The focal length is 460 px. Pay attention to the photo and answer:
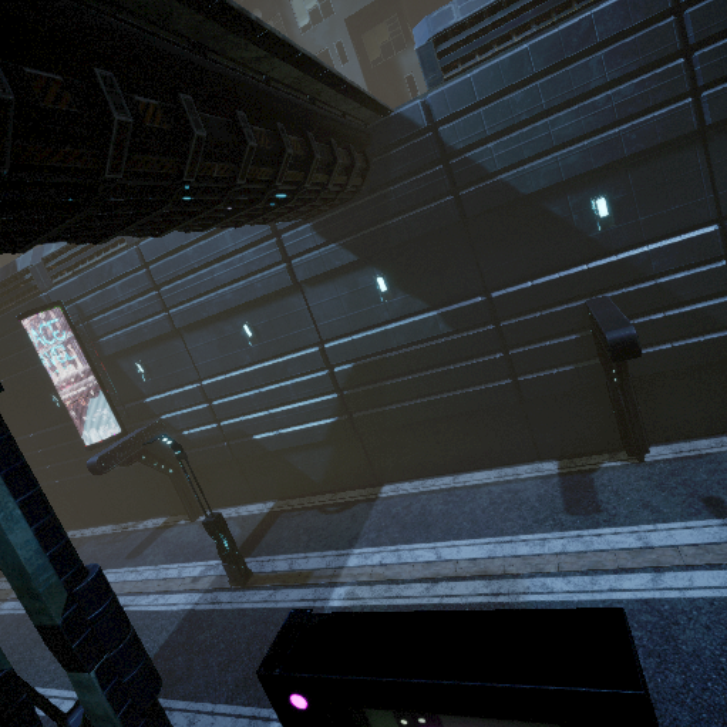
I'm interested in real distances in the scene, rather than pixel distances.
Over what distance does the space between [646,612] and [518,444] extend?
6.69 m

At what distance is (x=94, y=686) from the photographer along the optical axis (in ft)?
12.2

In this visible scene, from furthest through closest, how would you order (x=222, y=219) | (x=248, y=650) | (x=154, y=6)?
(x=248, y=650) → (x=222, y=219) → (x=154, y=6)

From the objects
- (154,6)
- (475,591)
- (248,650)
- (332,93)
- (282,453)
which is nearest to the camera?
(154,6)

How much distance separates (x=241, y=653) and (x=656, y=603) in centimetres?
979

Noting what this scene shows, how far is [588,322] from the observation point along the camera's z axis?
13.4 metres

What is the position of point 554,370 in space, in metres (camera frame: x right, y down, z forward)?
(5.85, 0.21, 14.25)

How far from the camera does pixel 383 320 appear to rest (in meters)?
15.6

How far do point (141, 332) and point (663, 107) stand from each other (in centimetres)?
1906

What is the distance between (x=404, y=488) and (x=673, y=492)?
819cm

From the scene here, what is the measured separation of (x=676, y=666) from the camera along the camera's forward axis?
8163 mm

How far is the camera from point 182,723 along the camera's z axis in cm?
1053

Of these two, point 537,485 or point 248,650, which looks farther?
point 537,485

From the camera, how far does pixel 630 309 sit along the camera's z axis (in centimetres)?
1301

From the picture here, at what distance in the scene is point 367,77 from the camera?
2699 cm

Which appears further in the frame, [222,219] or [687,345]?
[687,345]

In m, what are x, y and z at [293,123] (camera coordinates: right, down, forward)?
(-1.43, -4.89, 9.08)

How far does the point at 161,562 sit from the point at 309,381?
9492 mm

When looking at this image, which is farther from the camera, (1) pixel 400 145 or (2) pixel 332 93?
(1) pixel 400 145

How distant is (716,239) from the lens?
11.9m

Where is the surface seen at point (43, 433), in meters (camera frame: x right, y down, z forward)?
(-16.62, 3.60, 23.13)

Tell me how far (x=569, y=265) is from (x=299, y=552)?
1249cm

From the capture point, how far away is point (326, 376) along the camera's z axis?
1676cm
